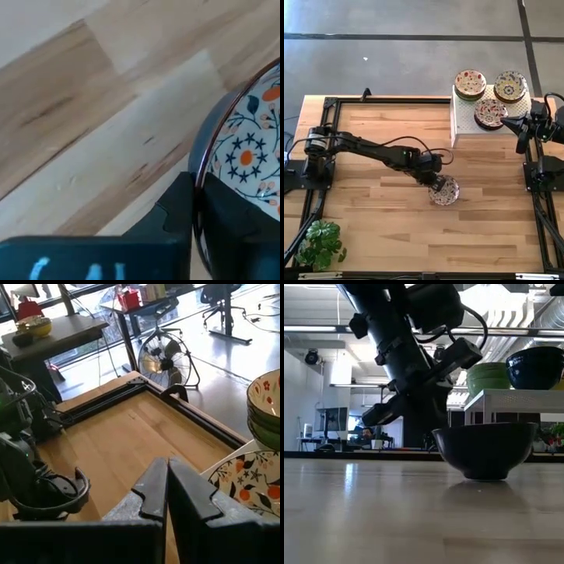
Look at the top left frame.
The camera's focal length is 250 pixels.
Can you measure the spot at (31, 174) to the spot at (129, 26)? Measure in millimeters. Answer in JSON.
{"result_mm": 82}
The spot at (279, 79) is less than 55 mm from camera, true? Answer in JSON.
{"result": false}
how far away is the spot at (208, 198) from the spot at (57, 84)
Measure in millimeters. Answer in JSON.
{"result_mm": 81}
Depth of the spot at (31, 174) from the viewer? Measure in millimeters. Answer in JSON.
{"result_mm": 120}
